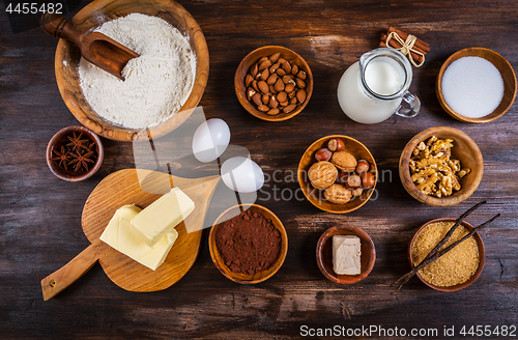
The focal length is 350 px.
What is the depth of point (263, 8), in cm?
50.7
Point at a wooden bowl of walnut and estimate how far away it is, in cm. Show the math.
Location: (460, 175)
Endpoints: (401, 180), (481, 157)
Apparent size = √((481 - 401)² + (180 - 157)²) = 83 px
Actual size ≈ 10.9 cm
Distance from the camera = focal length · actual size / apparent size = 350 · 10.9 / 83 = 46.0 cm
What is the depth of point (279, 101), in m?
0.470
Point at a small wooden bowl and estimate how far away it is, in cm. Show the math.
Location: (246, 276)
Endpoints: (245, 283), (251, 204)
Apparent size = √((251 - 245)² + (283 - 204)²) = 79 px
Actual size ≈ 10.6 cm
Distance from the camera = focal length · actual size / apparent size = 350 · 10.6 / 79 = 47.0 cm
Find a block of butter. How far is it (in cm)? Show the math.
Location: (133, 243)
Endpoints: (108, 223), (165, 257)
Apparent size = √((165 - 108)² + (257 - 223)²) = 66 px
Actual size ≈ 8.7 cm
Distance from the camera = focal length · actual size / apparent size = 350 · 8.7 / 66 = 46.1 cm
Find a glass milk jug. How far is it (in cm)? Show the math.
Location: (378, 87)
Endpoints: (340, 106), (411, 69)
Apparent size = √((411 - 340)² + (106 - 69)²) = 80 px
Actual size ≈ 9.7 cm
Distance from the camera = focal length · actual size / apparent size = 350 · 9.7 / 80 = 42.4 cm
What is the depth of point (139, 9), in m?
0.468
